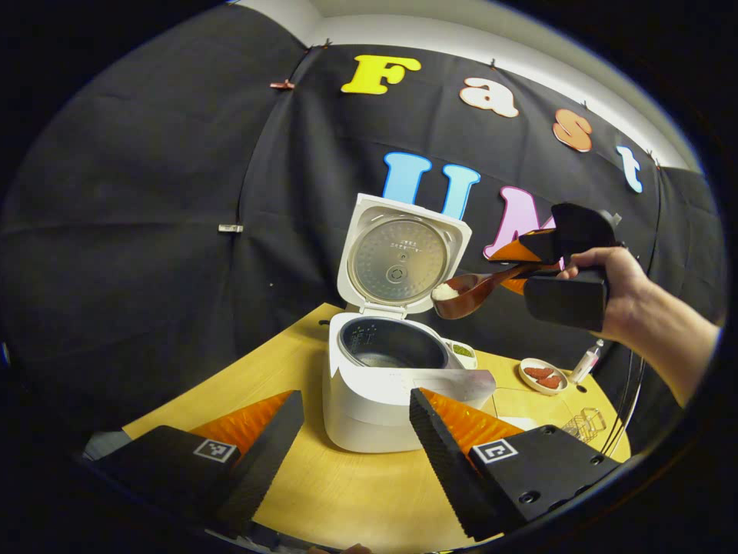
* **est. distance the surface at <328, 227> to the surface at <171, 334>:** 715 mm
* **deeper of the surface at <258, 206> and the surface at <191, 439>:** The surface at <258, 206>
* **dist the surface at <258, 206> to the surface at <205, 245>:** 262 mm
